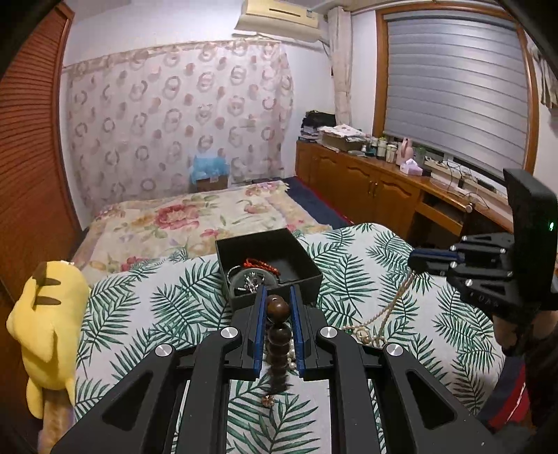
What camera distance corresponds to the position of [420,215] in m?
1.226

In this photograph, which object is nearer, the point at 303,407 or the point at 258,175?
the point at 303,407

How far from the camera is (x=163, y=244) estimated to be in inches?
34.59

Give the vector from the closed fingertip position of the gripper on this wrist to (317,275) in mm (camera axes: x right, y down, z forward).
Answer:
(54, 17, 164)

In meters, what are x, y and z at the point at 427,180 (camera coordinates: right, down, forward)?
(1.071, -0.416, 1.236)

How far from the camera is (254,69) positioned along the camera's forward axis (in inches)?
64.02

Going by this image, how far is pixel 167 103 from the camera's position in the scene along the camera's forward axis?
1480 mm

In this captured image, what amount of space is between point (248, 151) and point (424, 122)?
1.725 m

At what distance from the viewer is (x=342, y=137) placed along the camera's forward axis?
62.84 inches

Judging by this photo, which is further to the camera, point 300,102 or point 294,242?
point 300,102

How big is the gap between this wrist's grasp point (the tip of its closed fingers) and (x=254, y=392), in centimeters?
15.5

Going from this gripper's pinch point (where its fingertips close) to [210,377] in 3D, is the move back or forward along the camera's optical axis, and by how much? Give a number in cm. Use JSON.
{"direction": "back", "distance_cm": 7.5}

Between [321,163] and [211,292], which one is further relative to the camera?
[321,163]

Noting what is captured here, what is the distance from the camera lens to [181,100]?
152.5cm

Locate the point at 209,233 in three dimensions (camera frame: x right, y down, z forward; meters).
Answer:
(-0.325, -0.022, 0.973)

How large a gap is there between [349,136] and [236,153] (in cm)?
111.6

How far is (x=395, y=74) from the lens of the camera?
1331 millimetres

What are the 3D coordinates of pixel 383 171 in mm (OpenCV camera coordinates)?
(752, -475, 1372)

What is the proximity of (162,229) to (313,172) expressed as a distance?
1.608 metres

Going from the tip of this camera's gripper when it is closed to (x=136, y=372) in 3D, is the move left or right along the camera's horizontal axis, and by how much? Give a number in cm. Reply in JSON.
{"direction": "left", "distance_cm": 4.9}

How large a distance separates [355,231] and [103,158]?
2.168 metres

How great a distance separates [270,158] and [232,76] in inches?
38.73

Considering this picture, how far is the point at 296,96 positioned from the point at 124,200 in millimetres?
2082

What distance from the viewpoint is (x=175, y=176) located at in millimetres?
1873

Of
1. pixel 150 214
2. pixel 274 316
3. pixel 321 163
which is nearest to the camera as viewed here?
pixel 274 316

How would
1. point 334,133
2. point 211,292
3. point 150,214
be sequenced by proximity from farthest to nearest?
point 334,133 > point 150,214 > point 211,292

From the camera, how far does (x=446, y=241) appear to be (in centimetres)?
126.6
